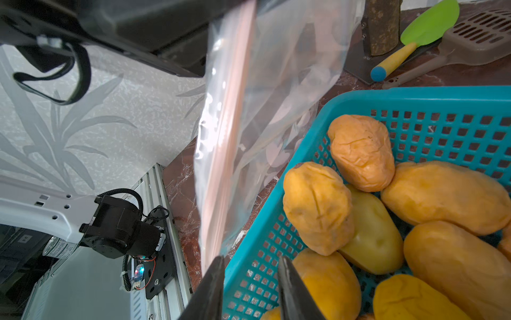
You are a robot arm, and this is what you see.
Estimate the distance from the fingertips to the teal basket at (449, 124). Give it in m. 0.223 meters.
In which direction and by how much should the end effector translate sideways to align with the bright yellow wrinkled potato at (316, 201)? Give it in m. Right by 0.058 meters.
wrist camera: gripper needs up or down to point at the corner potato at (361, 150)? Up.
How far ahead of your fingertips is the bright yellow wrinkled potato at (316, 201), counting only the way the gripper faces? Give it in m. 0.064 meters.
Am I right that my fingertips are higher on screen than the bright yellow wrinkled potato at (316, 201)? No.
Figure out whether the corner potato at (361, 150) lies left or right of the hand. Right.
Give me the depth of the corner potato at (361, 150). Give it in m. 0.188 meters.
